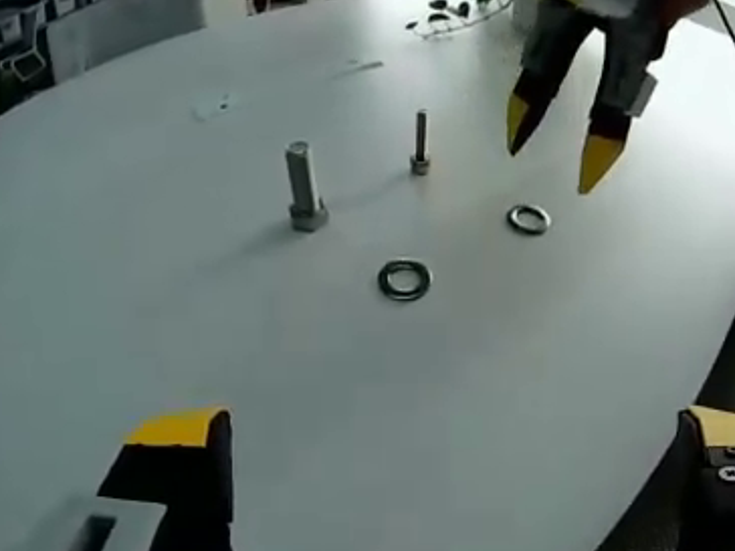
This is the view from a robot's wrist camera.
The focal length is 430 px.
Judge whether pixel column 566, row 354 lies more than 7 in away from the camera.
Yes.

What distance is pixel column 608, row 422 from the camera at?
It's about 20.3 cm away.

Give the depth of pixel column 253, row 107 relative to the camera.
51.4 cm.

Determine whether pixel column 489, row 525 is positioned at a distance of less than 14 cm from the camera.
No.

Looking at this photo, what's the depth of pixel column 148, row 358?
Roughly 25.8 cm.

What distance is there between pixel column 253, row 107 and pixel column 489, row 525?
About 52.1 cm.

